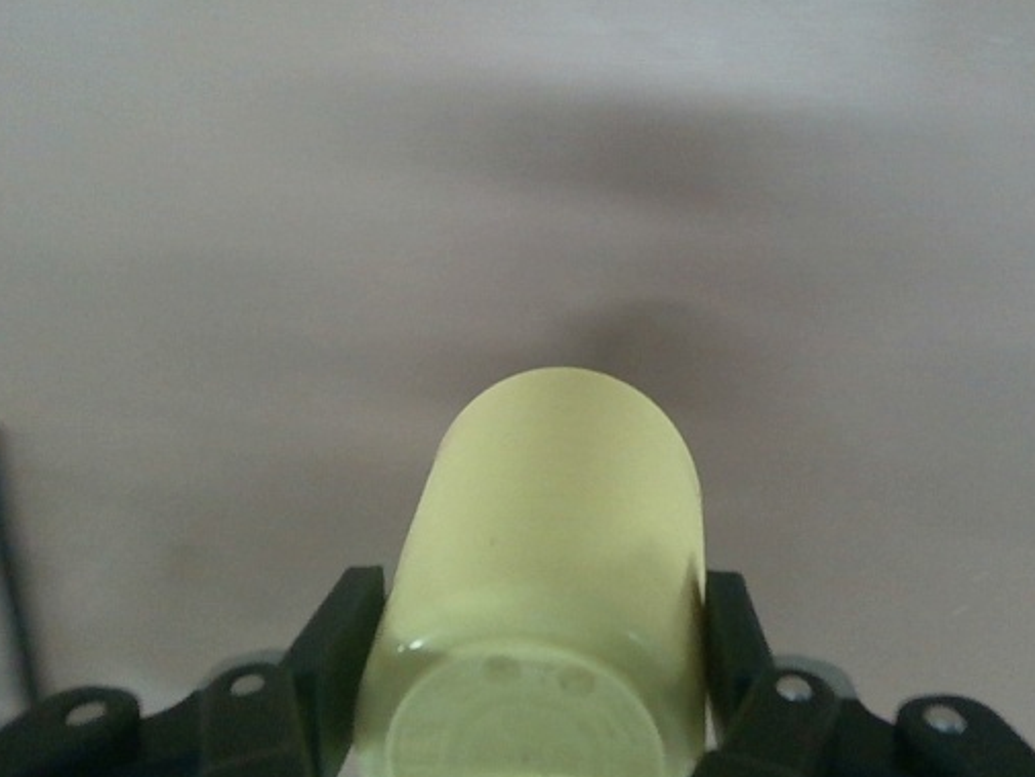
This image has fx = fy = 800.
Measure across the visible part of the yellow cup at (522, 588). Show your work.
Actual size ≈ 5.3 cm
Edges: (394, 588), (701, 588)
Apparent size = 701 − 394 = 307 px
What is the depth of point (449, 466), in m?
0.163
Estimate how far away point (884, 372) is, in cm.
31.8
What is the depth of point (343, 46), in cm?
30.1
